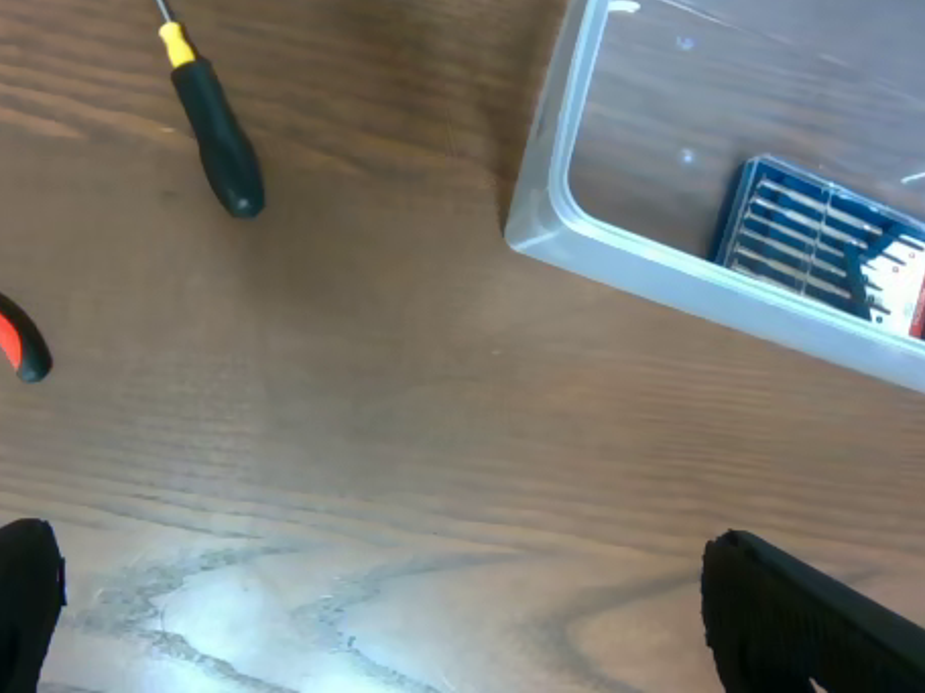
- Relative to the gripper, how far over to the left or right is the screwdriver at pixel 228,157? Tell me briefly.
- 7.3 cm left.
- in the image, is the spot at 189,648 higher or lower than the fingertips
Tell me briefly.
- In the image, the spot at 189,648 appears lower than the fingertips.
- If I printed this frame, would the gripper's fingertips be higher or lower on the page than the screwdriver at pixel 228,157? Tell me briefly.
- The gripper's fingertips are lower in the frame.
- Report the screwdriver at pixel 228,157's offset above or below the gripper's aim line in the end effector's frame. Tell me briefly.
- I'd say 0.9 cm up.
